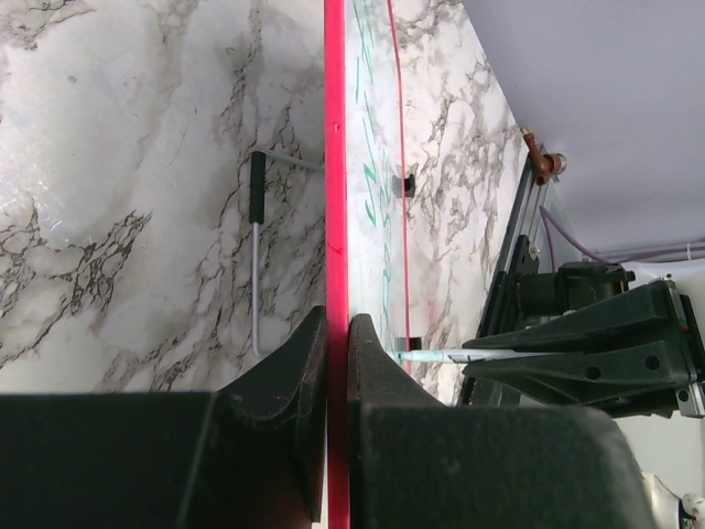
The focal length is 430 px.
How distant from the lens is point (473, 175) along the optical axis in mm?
578

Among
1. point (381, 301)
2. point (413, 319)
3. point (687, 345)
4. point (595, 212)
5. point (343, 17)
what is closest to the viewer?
point (343, 17)

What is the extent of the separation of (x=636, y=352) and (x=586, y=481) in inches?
10.09

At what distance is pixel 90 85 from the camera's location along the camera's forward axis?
24.0 cm

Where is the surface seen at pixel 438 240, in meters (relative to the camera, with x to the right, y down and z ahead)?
(0.097, -0.033, 0.500)

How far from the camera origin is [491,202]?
61.5 cm

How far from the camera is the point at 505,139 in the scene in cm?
67.5

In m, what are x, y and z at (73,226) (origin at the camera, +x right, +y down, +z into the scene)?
(-0.150, -0.023, 0.227)

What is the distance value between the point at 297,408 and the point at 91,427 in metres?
0.04

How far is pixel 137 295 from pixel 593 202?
846mm

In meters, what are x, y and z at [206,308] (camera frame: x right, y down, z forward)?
(-0.096, 0.025, 0.279)

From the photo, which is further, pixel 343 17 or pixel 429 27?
pixel 429 27

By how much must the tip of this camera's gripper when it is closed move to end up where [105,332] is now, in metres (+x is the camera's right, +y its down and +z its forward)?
(-0.131, 0.015, 0.085)

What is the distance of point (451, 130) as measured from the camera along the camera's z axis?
0.55m

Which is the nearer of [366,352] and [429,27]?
[366,352]

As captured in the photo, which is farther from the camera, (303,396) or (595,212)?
(595,212)

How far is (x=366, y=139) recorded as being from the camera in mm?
179

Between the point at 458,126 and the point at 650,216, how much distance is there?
508 millimetres

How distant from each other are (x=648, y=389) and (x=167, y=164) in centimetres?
31.7

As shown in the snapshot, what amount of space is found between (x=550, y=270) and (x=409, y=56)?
0.46 meters

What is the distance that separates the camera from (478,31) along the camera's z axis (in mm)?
652

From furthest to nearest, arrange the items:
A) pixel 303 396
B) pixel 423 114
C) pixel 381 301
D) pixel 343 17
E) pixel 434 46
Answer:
1. pixel 434 46
2. pixel 423 114
3. pixel 381 301
4. pixel 343 17
5. pixel 303 396

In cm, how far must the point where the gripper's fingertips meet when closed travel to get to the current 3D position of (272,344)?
17.8

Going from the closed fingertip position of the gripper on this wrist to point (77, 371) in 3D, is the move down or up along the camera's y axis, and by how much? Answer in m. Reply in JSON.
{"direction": "down", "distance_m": 0.035}

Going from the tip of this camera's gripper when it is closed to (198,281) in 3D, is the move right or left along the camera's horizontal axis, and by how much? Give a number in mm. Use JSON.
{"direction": "left", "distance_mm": 94}

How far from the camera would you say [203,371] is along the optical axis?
0.27 metres

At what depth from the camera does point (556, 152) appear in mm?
776
